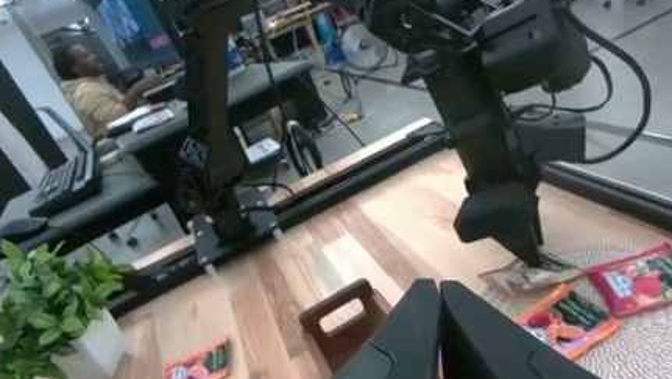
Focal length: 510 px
Prompt: Work out how far the spot at (x=403, y=211) is from the camera's viewpoint.
Response: around 68.0 centimeters

Prompt: Work out how far the spot at (x=635, y=89) is from the camera's viewpoint.
Response: around 276.3 centimeters

Prompt: Work out how far the spot at (x=654, y=85) is from the camera's viewpoint.
Response: around 269.6 centimeters

Prompt: Work out how far the spot at (x=242, y=345) is from the camera's viewpoint.
Response: around 55.5 centimeters

